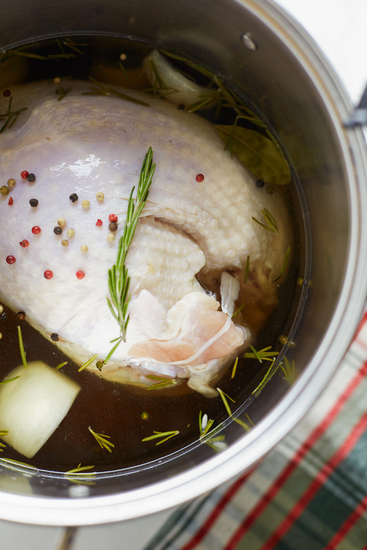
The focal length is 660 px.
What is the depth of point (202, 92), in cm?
42.3
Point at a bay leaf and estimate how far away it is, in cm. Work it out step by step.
Position in the image: (257, 153)
Opposite edges: (216, 124), (289, 181)
Size in the image = sqrt((289 - 216)**2 + (181 - 124)**2) = 93 px
Real size ~ 5.8 cm
Distance from the camera = focal length * real size / size in the image = 660 * 5.8 / 93 = 41.2 cm
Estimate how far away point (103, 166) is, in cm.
37.5
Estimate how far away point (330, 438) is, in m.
0.444
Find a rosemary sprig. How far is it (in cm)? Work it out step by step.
Position in the image: (123, 249)
Opposite edges: (106, 361), (151, 146)
Size in the image = sqrt((151 - 106)**2 + (361 - 146)**2) = 220 px
Real size ~ 12.2 cm
Distance from the camera = focal length * real size / size in the image = 660 * 12.2 / 220 = 36.6 cm
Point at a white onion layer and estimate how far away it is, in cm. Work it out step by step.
Position in the image: (174, 81)
Opposite edges: (145, 57), (199, 101)
Size in the image = sqrt((199 - 145)**2 + (101 - 57)**2) = 70 px
Real size ~ 4.4 cm
Distance from the camera = focal length * real size / size in the image = 660 * 4.4 / 70 = 41.5 cm
